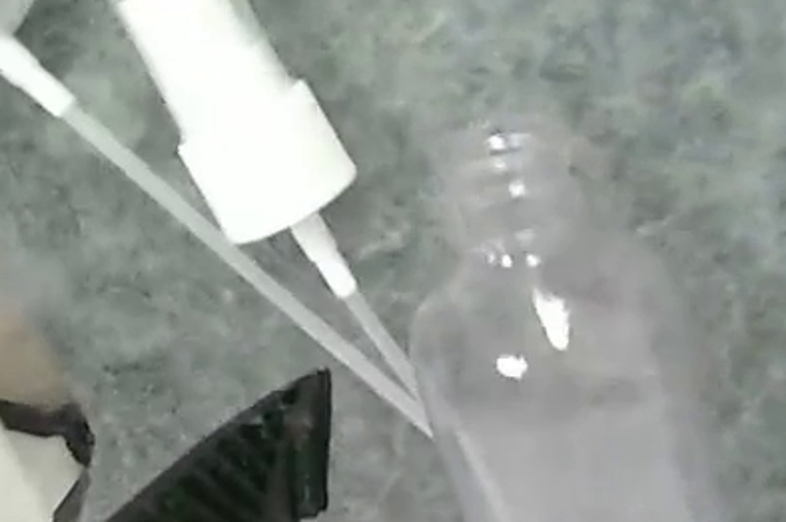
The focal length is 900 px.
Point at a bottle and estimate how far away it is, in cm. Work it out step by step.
Pixel: (553, 357)
Endpoints: (451, 476), (708, 410)
Size in pixels = sqrt((708 - 451)^2 + (476 - 410)^2) = 265 px
True size: about 5.2 cm
Distance = focal length * true size / size in pixels = 900 * 5.2 / 265 = 17.7 cm
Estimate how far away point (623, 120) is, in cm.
14.5
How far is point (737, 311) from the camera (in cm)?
15.7
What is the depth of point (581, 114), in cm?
14.6
